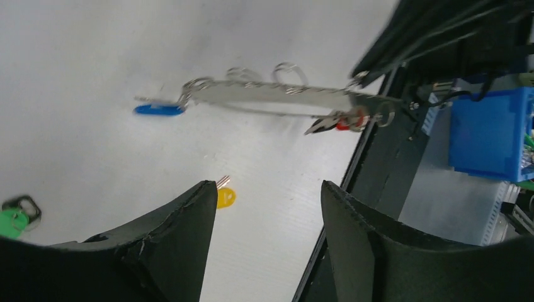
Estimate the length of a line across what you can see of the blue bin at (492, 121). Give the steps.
Real size ≈ 14.9 cm
Edge pixels: (491, 92), (491, 178)
Size in the image = 178 - 92 = 86 px
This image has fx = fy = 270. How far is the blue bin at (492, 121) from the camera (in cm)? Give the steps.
Distance from the camera = focal length * real size / size in the image = 270 * 14.9 / 86 = 46.8 cm
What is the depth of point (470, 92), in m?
0.435
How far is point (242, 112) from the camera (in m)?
0.317
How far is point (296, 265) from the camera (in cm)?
37.4
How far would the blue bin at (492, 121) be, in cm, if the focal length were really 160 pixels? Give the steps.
Distance from the camera = focal length * real size / size in the image = 160 * 14.9 / 86 = 27.7 cm
